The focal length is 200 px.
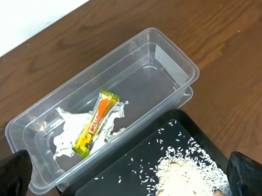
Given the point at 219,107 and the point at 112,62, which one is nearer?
the point at 112,62

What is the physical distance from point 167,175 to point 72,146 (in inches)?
7.50

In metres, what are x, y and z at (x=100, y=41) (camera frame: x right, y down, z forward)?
(-0.078, -0.141, 0.497)

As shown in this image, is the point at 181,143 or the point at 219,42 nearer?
the point at 181,143

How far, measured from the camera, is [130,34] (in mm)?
495

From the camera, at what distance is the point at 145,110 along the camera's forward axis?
16.19 inches

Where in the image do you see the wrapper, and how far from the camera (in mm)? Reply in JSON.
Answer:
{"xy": [96, 124], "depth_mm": 387}

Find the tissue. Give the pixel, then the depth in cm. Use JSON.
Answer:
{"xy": [65, 142], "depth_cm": 39.4}

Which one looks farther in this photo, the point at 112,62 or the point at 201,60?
the point at 201,60

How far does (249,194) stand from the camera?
0.263ft

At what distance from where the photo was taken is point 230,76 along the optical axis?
1.410ft

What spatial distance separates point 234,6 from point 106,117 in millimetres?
423

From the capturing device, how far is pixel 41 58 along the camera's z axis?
19.47 inches

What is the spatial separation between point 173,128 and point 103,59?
0.190m

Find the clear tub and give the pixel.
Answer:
[178,51]

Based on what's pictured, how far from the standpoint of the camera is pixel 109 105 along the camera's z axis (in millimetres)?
396

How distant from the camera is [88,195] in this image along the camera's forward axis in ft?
1.201

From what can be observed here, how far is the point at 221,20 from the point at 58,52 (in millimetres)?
410

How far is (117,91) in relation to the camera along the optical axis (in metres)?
0.433

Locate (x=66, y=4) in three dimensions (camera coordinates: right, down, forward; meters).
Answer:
(-0.170, -0.249, 0.521)

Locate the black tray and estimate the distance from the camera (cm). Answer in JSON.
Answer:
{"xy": [116, 183], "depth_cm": 36.9}
